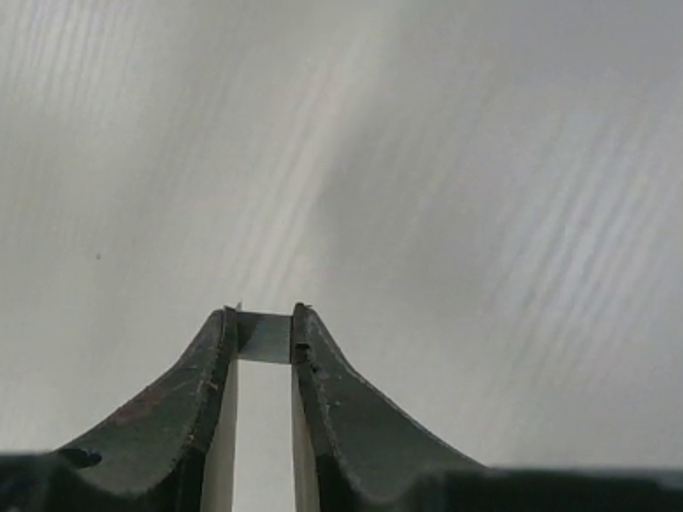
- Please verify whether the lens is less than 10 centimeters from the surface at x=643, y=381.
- No
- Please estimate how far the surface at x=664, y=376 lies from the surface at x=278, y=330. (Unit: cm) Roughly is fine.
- It comes to 13 centimeters.
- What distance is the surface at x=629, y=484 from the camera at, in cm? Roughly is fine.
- Depth: 3 centimeters.
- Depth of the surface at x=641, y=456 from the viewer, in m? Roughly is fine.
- 0.22 meters.
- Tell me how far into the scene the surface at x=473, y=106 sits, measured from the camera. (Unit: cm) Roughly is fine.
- 20 centimeters from the camera.
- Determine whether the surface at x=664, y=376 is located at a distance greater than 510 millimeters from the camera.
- No
